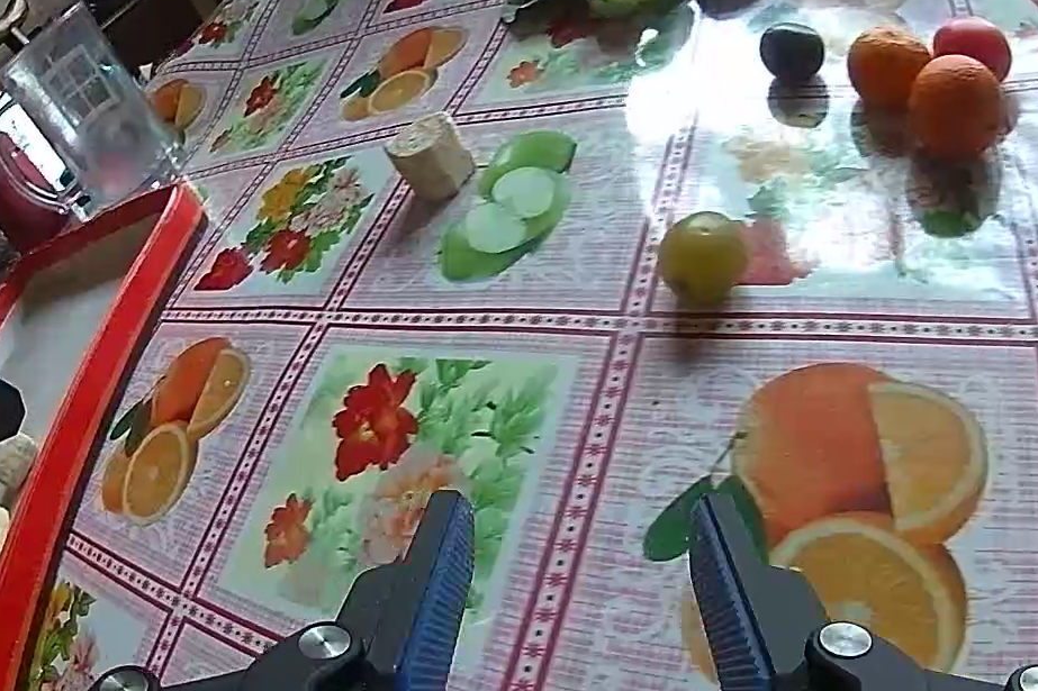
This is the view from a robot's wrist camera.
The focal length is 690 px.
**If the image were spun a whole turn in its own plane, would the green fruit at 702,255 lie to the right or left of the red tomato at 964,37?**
left

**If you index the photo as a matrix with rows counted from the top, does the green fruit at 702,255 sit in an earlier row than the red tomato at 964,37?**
no

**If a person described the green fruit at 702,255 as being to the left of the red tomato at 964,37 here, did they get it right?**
yes

